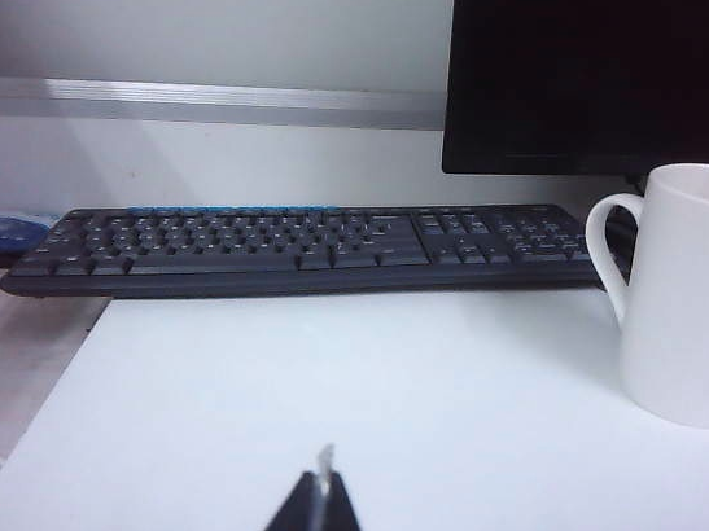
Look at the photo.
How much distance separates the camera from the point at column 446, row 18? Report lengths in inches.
22.4 inches
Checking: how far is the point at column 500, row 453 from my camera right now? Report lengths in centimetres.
28.3 centimetres
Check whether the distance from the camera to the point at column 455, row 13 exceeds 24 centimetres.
yes
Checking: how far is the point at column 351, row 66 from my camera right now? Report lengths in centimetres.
58.6 centimetres
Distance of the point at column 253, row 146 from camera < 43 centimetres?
no
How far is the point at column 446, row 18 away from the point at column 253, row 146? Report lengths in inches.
9.0 inches
